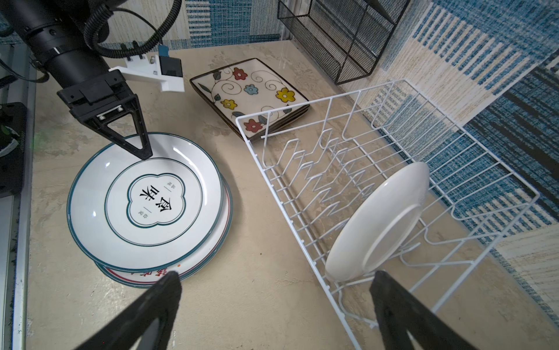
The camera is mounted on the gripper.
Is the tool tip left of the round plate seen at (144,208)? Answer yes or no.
No
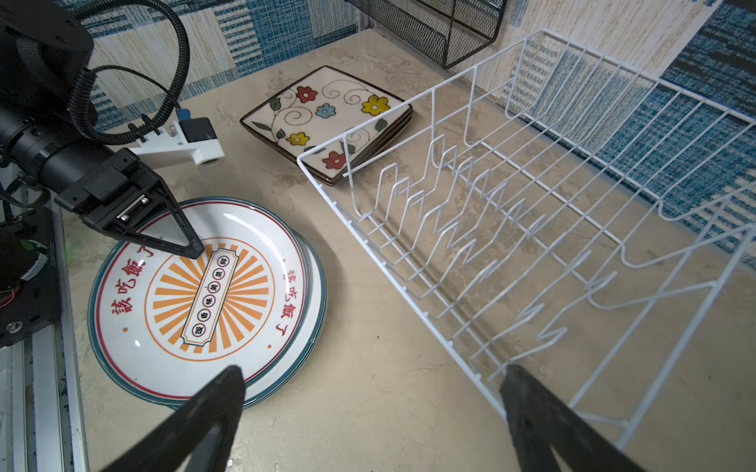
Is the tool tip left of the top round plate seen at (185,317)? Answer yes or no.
No
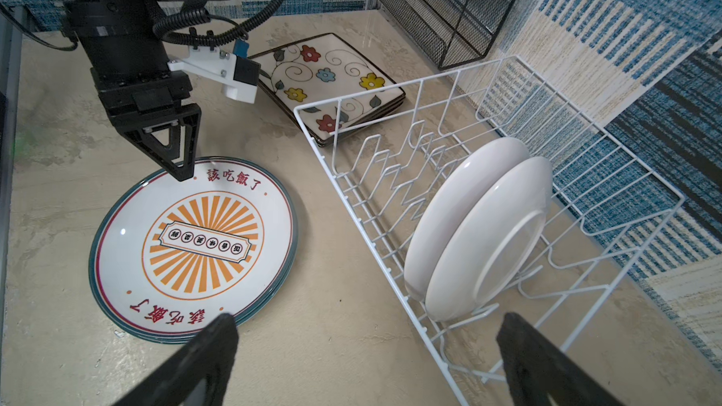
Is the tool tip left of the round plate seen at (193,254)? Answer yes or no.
No
